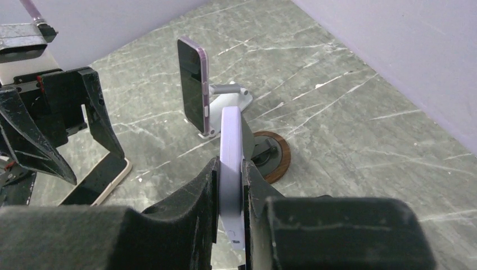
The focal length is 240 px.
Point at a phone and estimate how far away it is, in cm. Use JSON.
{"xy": [193, 54], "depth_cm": 34.0}
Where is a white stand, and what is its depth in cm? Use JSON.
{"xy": [234, 97], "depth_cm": 46.4}
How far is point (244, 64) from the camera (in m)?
0.522
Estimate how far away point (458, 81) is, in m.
0.279
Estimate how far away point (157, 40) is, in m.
0.702
